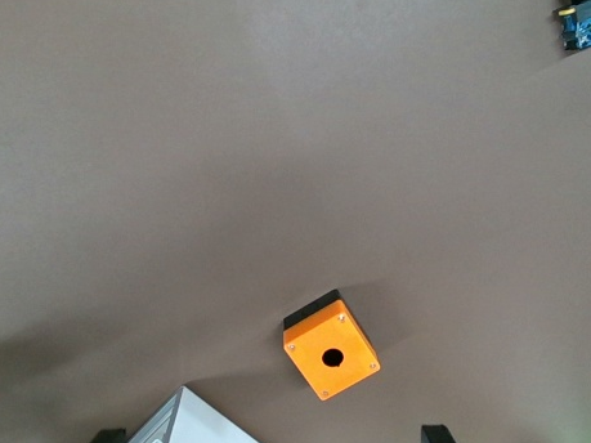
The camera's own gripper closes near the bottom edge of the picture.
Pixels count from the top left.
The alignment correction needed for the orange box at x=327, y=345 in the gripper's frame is 35mm right and 70mm down.
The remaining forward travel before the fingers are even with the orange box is 330mm.
